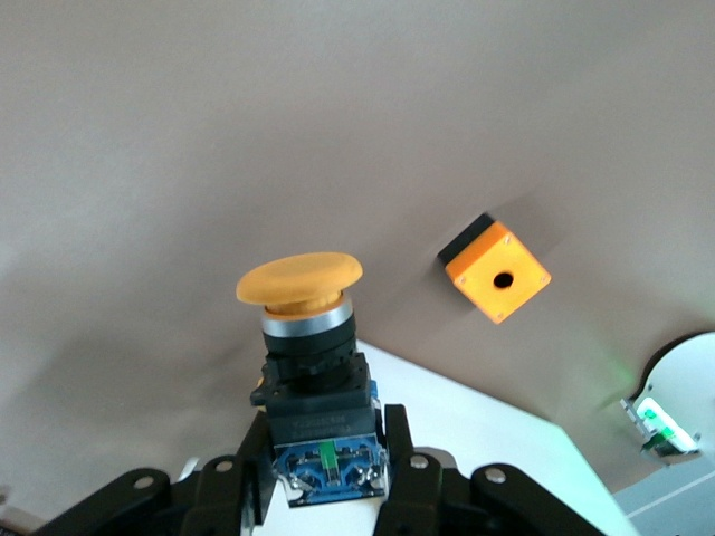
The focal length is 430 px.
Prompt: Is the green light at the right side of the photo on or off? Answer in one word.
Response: On

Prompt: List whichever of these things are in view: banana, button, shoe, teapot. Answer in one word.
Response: Button

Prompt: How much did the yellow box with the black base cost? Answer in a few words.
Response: Can't tell from the photo.

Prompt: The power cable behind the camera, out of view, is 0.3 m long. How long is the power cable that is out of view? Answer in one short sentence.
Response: The power cable is 0.3 m long.

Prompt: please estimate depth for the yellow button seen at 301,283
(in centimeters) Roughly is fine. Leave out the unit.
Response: 13

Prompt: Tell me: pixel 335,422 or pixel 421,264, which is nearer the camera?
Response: pixel 335,422

